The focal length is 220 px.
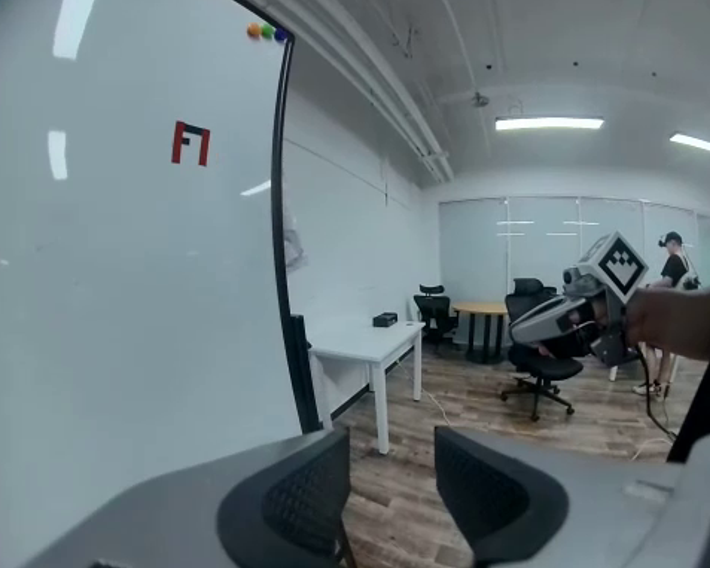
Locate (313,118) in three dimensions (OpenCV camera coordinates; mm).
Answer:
(-361, -1345, 1664)

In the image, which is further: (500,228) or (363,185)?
(500,228)

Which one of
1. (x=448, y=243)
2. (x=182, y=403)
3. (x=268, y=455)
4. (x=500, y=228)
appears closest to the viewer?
(x=268, y=455)

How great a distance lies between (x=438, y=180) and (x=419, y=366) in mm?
3163

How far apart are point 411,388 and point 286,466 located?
8.180ft

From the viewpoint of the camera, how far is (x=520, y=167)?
2922mm

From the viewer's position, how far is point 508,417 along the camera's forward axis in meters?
1.459

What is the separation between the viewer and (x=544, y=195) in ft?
9.044

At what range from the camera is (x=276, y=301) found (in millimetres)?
354

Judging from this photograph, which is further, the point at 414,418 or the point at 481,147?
the point at 481,147

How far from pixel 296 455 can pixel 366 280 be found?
7.291ft

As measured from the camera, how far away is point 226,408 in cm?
26.3

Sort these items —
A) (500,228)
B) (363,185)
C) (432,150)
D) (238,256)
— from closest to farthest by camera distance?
(238,256) → (363,185) → (432,150) → (500,228)

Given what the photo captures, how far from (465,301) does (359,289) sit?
226.5 cm

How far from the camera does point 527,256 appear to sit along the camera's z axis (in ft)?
9.683

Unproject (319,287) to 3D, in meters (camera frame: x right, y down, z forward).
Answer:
(-0.272, 0.026, 1.724)

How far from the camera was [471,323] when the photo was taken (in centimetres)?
313.8

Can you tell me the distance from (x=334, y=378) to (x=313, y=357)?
404 millimetres

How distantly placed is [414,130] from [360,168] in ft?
2.731

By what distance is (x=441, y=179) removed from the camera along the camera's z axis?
351.4 centimetres

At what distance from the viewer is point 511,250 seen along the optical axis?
3.089 m

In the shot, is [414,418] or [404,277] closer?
[414,418]

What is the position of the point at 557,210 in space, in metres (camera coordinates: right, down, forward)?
(3.058, -1.282, 2.657)
